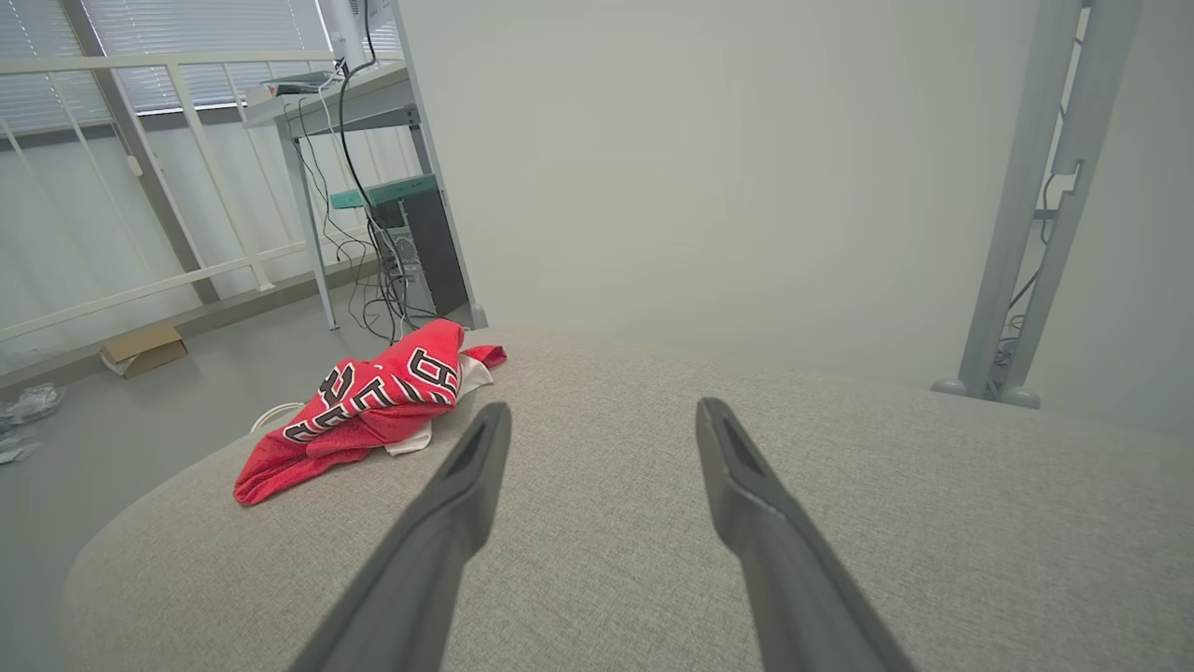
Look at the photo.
<question>The length of the red garment is what?
1. 28.7 centimeters
2. 47.4 centimeters
3. 17.4 centimeters
4. 78.4 centimeters</question>
<answer>3</answer>
